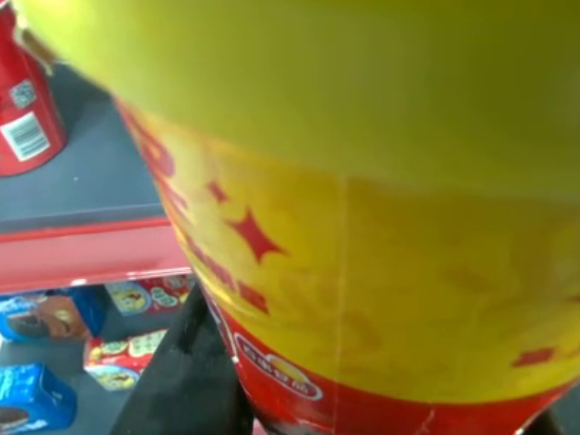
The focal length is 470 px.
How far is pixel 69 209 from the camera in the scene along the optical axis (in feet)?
1.017

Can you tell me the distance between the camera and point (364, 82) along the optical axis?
3.2 centimetres

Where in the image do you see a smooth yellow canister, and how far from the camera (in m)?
(441,191), 0.034 m

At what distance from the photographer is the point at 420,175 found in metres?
0.034

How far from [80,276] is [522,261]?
1.061ft

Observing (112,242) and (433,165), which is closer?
(433,165)

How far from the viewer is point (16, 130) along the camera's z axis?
31.0 centimetres

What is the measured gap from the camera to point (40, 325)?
0.676 m

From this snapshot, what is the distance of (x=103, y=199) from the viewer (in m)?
0.315

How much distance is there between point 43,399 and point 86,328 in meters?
0.111

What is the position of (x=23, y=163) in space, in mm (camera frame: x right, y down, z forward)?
(-177, -35, 327)

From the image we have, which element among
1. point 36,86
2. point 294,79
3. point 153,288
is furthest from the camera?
point 153,288

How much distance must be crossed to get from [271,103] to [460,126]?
0.53 inches

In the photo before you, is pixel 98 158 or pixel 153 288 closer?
pixel 98 158

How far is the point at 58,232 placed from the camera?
1.007ft

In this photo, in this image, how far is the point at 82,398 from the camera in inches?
25.44

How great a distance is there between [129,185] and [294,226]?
0.301 meters

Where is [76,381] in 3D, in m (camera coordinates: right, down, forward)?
(-0.294, 0.227, 0.659)
